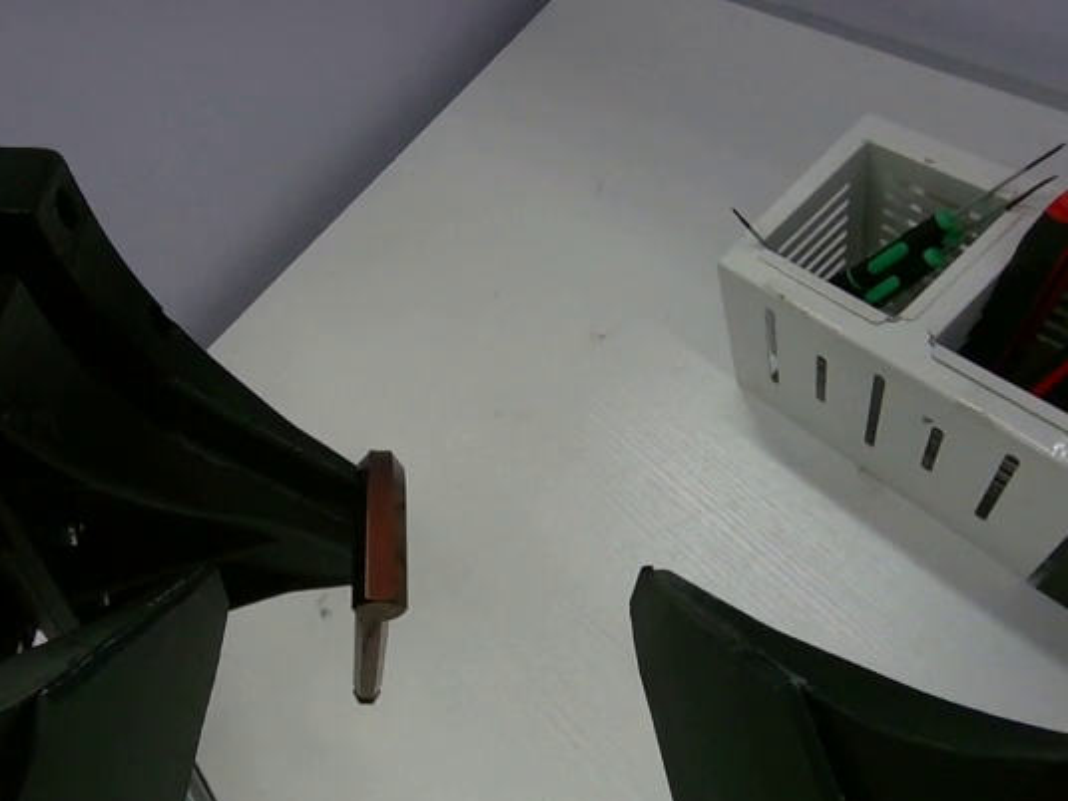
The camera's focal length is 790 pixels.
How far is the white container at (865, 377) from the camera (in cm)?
38.0
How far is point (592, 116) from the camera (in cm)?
63.3
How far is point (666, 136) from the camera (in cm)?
59.6
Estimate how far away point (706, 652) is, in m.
0.106
